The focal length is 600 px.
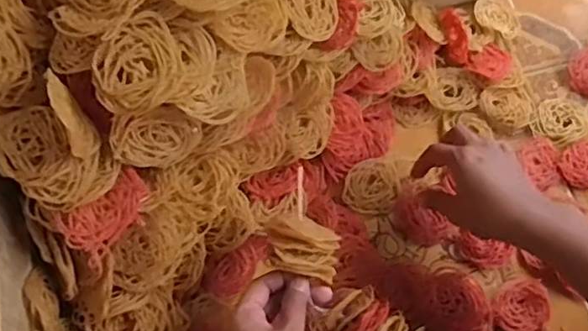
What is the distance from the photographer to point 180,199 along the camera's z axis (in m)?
0.47

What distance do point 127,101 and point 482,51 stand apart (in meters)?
0.41

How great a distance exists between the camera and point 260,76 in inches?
17.99

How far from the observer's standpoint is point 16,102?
18.05 inches

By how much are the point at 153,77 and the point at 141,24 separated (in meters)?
0.04

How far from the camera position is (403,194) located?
60.0cm

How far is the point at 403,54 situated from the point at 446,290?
0.25m

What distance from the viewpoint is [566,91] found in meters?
0.63

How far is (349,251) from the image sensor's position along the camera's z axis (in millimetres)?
564

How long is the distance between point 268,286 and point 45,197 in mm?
172

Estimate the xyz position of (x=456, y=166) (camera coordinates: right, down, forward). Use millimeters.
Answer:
(143, 1, 504)

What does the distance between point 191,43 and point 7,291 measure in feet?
0.74

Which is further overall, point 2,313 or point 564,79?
point 564,79

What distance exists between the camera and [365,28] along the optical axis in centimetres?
56.4

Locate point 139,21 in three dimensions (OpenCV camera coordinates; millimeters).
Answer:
(-101, -97, 423)

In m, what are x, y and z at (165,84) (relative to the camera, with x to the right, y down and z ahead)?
(-0.083, -0.054, 0.418)

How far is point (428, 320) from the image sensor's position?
0.54 m

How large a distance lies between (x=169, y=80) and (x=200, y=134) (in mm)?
55

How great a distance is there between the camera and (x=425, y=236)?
58.0cm
